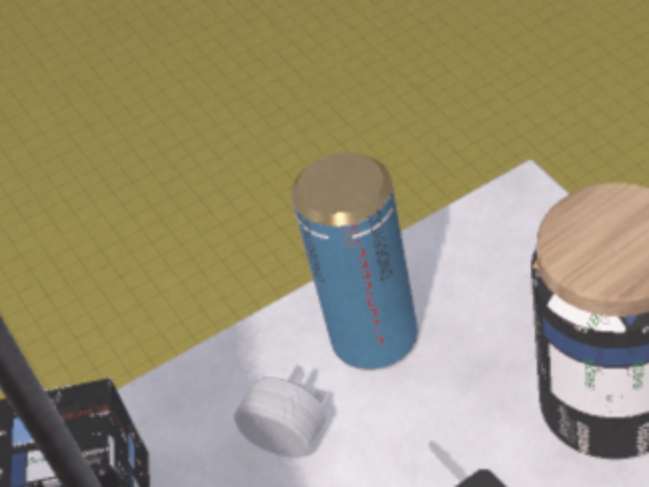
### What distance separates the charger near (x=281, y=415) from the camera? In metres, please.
The picture puts the charger near (x=281, y=415) at a depth of 0.693 m.

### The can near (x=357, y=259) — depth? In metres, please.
From the lens, the can near (x=357, y=259) is about 0.677 m away.

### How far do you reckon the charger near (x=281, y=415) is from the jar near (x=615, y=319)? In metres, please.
The distance from the charger near (x=281, y=415) to the jar near (x=615, y=319) is 0.198 m.

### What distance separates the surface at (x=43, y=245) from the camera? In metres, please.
The picture puts the surface at (x=43, y=245) at a depth of 1.748 m.

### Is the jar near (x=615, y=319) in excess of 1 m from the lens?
no

